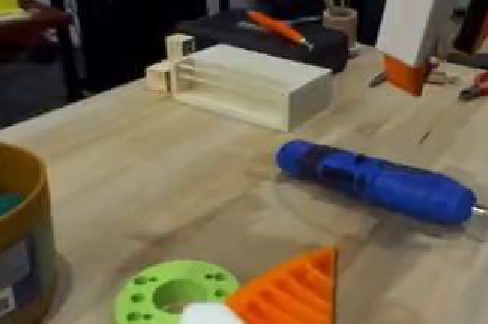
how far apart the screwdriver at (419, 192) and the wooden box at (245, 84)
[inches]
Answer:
11.9 inches
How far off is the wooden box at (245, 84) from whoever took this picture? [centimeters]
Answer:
68.9 centimeters
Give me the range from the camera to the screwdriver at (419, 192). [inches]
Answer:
19.8 inches
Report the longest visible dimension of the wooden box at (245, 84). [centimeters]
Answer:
21.5 centimeters
